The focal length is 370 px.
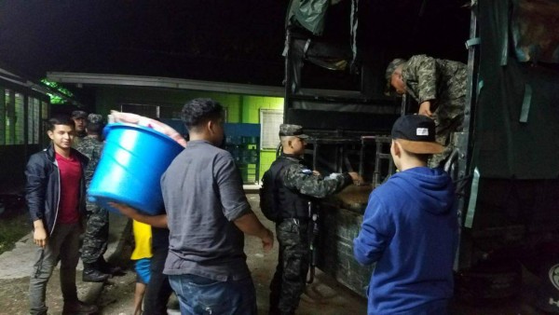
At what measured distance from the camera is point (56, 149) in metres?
3.20

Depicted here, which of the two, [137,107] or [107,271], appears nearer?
[107,271]

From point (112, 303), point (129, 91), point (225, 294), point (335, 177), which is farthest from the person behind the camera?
point (129, 91)

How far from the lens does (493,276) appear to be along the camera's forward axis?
3.24m

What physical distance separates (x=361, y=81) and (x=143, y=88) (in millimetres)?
5396

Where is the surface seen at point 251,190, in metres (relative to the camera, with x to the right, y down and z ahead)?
(-0.74, 0.86, 9.68)

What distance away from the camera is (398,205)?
5.27 ft

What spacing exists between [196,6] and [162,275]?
6.77m

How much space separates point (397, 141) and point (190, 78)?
6984 mm

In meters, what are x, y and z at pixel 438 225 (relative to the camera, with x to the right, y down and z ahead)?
(0.70, 0.30, 1.66)

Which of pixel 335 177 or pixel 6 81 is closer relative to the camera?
pixel 335 177

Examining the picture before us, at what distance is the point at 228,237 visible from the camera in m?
2.00

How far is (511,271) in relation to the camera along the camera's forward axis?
3.28 m

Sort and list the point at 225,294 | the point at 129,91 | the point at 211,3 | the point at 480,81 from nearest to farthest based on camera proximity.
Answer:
the point at 225,294, the point at 480,81, the point at 211,3, the point at 129,91

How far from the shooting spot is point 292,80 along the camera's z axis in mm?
4266

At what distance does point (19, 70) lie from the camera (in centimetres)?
801

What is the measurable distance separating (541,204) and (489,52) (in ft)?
4.12

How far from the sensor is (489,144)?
243 cm

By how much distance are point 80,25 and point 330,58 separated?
23.3ft

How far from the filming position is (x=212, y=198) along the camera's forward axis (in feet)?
6.33

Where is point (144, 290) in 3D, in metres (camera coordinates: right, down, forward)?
(-1.14, 1.13, 3.17)

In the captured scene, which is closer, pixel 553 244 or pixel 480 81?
pixel 480 81

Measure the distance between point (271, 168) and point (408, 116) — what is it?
166cm
